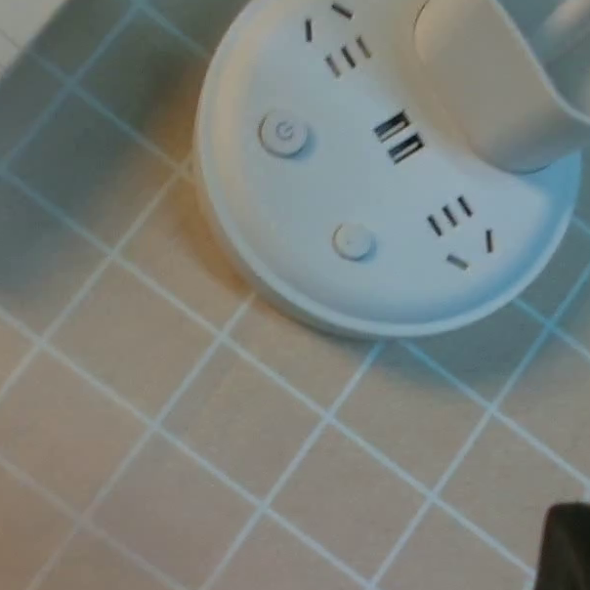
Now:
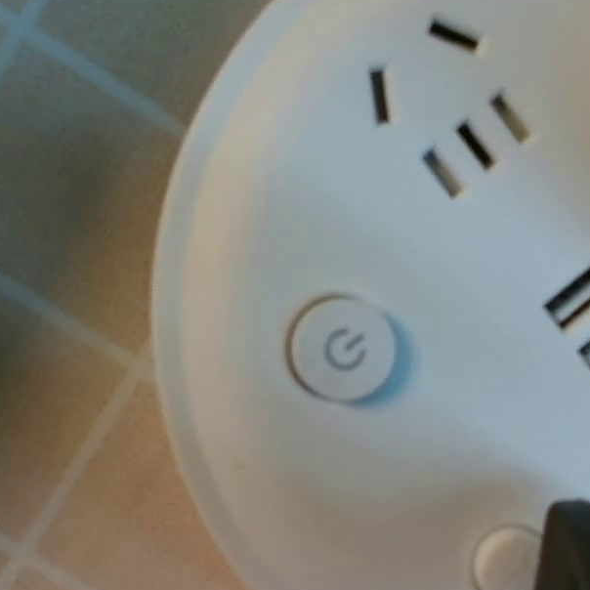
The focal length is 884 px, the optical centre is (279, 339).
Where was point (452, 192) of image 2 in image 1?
[337, 75]
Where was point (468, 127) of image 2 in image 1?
[345, 48]
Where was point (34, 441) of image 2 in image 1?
[125, 197]
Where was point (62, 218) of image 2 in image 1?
[150, 91]
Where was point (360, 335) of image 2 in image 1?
[291, 126]
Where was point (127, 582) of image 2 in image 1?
[165, 275]
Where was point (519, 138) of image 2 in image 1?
[367, 56]
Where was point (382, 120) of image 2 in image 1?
[308, 40]
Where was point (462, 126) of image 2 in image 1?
[343, 48]
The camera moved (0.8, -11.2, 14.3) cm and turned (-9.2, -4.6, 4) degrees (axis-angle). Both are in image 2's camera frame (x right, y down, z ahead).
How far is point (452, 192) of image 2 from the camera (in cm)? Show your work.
In image 1: (337, 75)
Lens distortion: small
Corrected for the turn = (337, 75) rotated by (9.2, 4.6, -4) degrees = (390, -98)
Parallax in y = -98 − 192 = -290 px
Pixels from centre = -98 − 339 = -437 px
Depth = (focal length × move down − pixels from centre × move ahead) ÷ parallax = (884 × (-11.2) − (-437) × 14.3) ÷ (-290) = (-9900.8 − (-6249.1)) ÷ (-290) = -3651.7 ÷ (-290) = 12.6 cm
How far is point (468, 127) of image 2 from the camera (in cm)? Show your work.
In image 1: (345, 48)
Lens distortion: small
Corrected for the turn = (345, 48) rotated by (9.2, 4.6, -4) degrees = (397, -130)
Parallax in y = -130 − 127 = -257 px
Pixels from centre = -130 − 339 = -469 px
Depth = (focal length × move down − pixels from centre × move ahead) ÷ parallax = (884 × (-11.2) − (-469) × 14.3) ÷ (-257) = (-9900.8 − (-6706.7)) ÷ (-257) = -3194.1 ÷ (-257) = 12.4 cm
